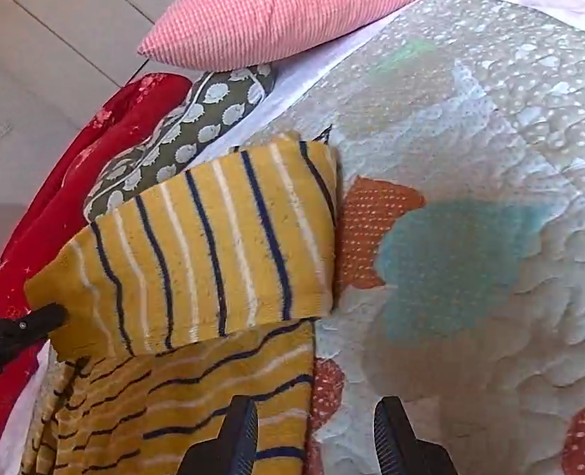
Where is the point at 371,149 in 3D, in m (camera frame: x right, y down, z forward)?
(0.058, -0.066, 0.310)

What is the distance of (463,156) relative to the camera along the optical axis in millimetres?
232

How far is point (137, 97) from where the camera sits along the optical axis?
1.423m

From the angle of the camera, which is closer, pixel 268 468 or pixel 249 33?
pixel 268 468

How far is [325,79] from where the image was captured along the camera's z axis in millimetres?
504

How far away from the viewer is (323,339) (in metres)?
0.229

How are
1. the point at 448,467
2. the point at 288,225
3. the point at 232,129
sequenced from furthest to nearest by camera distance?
the point at 232,129 > the point at 288,225 > the point at 448,467

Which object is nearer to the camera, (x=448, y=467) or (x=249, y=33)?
(x=448, y=467)

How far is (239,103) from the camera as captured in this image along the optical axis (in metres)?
0.652

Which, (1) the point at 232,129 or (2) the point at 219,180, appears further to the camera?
(1) the point at 232,129

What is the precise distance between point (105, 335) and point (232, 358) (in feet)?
0.362

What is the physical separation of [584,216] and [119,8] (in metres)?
2.313

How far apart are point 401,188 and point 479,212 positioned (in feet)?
0.213

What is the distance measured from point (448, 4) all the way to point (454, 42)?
4.76 inches

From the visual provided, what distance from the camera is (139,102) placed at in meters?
1.405

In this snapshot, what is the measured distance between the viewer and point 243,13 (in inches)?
18.16

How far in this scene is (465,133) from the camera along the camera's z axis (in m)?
0.243

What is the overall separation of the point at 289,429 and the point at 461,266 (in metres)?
0.114

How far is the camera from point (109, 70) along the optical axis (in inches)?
82.84

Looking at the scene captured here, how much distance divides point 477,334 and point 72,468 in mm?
404

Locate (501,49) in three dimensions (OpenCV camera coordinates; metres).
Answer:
(0.148, -0.142, 0.261)

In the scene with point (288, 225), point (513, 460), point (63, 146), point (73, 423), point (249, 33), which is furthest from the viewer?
point (63, 146)

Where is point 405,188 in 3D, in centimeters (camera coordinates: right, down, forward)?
(6.9, -3.1, 25.5)
